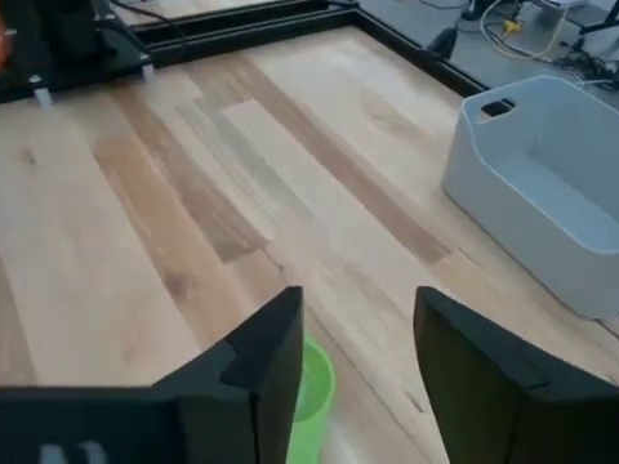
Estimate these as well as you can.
Tell me the distance between the camera and the spot at (515, 62). Measure in cm.
256.4 cm.
Depth to the spot at (68, 442), please. Measure in cm.
3.5 cm.
Need depth of the spot at (265, 188) from the camera. Measure in cm.
37.2 cm.
what depth is the spot at (381, 307) at
Measure in cm.
30.1 cm.
In this image, is the spot at (284, 347) over 4 cm away from the camera? (Y/N)
Y.
If I'm looking through this camera, how far away is the spot at (134, 98)? Measure in cm.
44.3 cm.
Tell me how far it is between the spot at (307, 309) and the spot at (284, 347). Measure in cm.
22.1 cm.
What's the range from the camera to the spot at (307, 309)? Measure in cm.
29.4 cm.
